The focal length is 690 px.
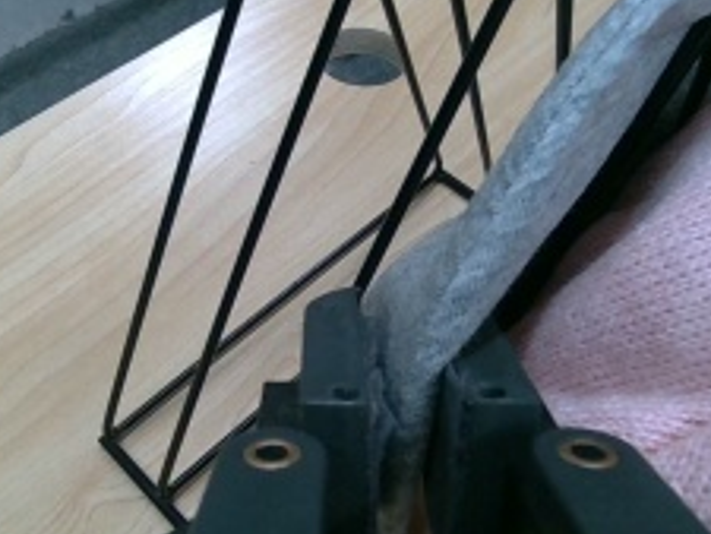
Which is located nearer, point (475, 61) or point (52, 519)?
point (475, 61)

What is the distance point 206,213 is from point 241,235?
0.80 inches

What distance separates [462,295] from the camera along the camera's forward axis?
0.287ft

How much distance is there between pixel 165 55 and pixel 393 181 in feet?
0.475

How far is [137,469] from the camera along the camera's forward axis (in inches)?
8.96

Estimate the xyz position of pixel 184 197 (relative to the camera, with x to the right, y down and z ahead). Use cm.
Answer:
(-7.7, -3.1, 30.6)

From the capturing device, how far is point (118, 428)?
23.6 cm

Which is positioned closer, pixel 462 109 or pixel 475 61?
pixel 475 61

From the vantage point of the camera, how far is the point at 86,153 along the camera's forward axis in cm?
31.8

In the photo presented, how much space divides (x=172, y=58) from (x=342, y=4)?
248 mm

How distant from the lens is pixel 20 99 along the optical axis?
3.807 feet

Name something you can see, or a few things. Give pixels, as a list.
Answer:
- grey cloth (579,118)

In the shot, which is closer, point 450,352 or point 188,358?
point 450,352

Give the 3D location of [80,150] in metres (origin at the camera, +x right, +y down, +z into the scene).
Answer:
(-0.130, -0.055, 0.319)

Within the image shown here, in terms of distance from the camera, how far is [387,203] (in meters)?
0.313

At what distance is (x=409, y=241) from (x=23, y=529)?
186mm

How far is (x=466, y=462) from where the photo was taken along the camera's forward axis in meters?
0.075

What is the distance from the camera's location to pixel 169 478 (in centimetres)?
21.8
